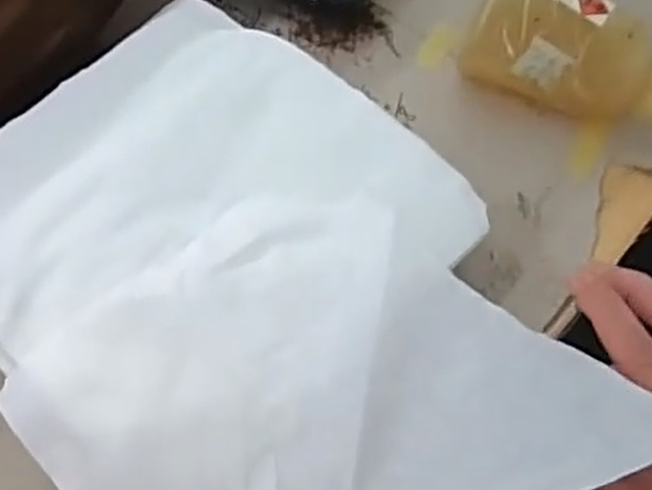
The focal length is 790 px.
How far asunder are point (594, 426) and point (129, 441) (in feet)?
0.619

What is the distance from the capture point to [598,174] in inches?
19.02

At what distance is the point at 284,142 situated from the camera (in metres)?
0.411

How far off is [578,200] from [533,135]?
48mm

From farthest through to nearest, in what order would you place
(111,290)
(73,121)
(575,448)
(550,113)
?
(550,113) > (73,121) > (111,290) > (575,448)

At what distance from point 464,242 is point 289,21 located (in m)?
0.202

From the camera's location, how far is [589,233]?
465 millimetres

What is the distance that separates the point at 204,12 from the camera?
45.7 centimetres

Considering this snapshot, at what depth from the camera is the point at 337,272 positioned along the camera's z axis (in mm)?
374

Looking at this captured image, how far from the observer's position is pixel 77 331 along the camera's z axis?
13.92 inches

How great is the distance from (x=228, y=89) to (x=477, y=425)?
8.44 inches

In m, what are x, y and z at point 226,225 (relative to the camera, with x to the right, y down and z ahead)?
(-0.049, -0.009, 0.383)

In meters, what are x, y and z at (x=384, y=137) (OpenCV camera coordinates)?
(0.029, -0.055, 0.423)

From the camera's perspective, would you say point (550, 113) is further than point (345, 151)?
Yes

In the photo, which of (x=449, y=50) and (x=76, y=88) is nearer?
(x=76, y=88)

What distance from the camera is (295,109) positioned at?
16.60 inches

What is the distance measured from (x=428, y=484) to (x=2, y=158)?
0.259 meters

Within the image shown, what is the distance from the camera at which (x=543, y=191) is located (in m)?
0.477

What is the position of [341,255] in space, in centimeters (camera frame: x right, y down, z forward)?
(0.7, 0.5, 38.0)

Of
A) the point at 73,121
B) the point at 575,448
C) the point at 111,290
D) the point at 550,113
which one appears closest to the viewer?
the point at 575,448

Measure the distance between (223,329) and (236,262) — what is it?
3.5 cm

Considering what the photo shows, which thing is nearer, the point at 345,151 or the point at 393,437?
the point at 393,437

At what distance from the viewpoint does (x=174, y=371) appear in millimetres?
345
